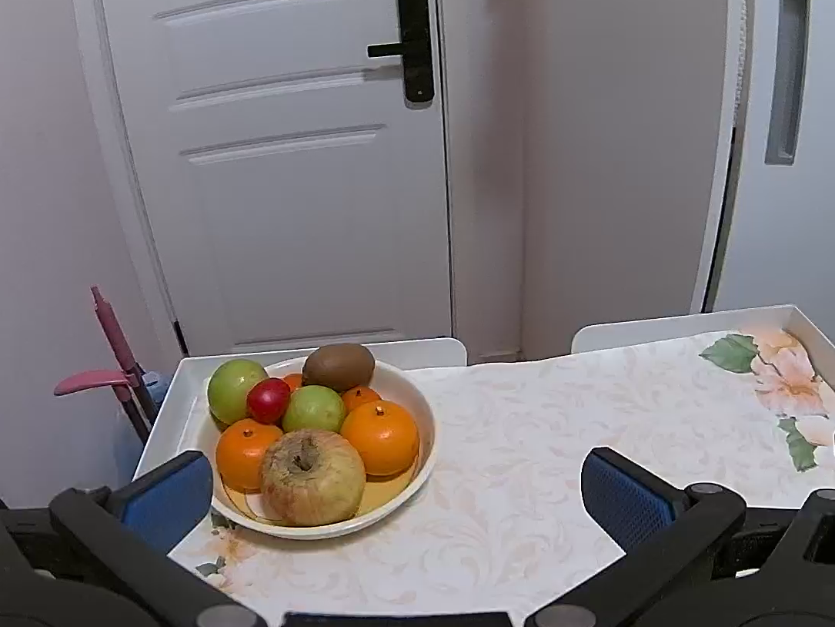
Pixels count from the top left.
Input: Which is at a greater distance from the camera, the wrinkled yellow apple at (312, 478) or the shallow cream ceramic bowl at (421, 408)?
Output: shallow cream ceramic bowl
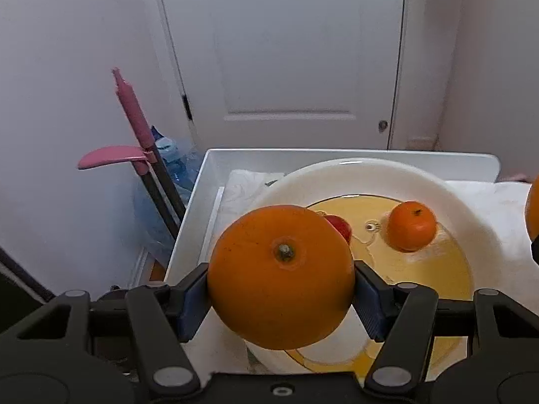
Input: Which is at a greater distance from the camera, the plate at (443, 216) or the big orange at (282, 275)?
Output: plate
